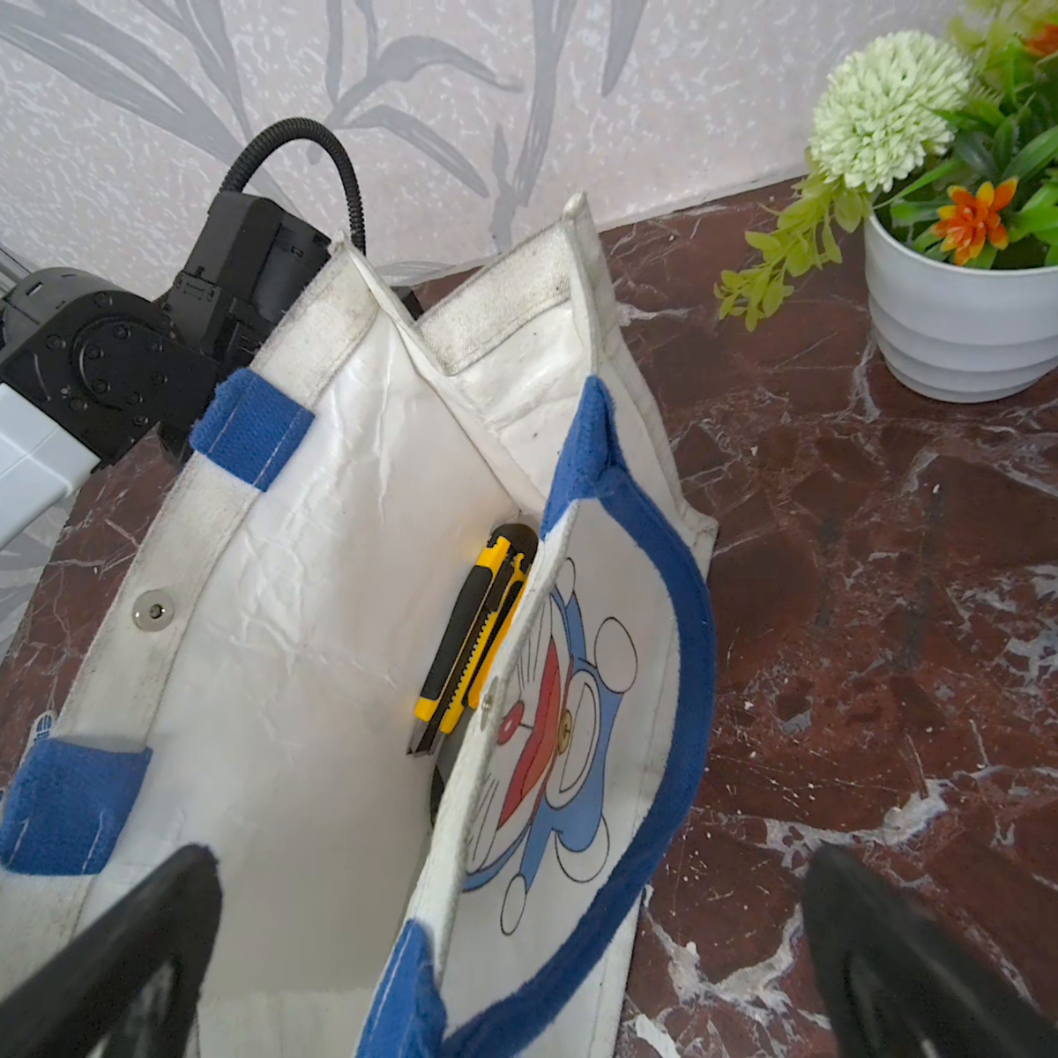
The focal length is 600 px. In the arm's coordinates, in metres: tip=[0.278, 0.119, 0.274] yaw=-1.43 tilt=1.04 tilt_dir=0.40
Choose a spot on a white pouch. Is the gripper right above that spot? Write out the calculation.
White pouch: pixel (274, 643)
Spot straight below the gripper: (718, 894)
Gap right in the picture ≈ -0.163 m
Gap up in the picture ≈ 0.093 m
Picture right, in the arm's axes = (cos(yaw), sin(yaw)) = (cos(-1.43), sin(-1.43)) = (0.140, -0.990)
Picture up, in the arm's axes = (-sin(yaw), cos(yaw)) = (0.990, 0.140)
Move = gap right * picture right + gap up * picture up = -0.163 * (0.140, -0.990) + 0.093 * (0.990, 0.140) = (0.069, 0.174) m
New position = tip + move = (0.278, 0.119) + (0.069, 0.174) = (0.347, 0.293) m
Length of the move = sqrt(0.069^2 + 0.174^2) = 0.187 m
Lined up (within 0.02 m)? 0.187 >= 0.02, so no
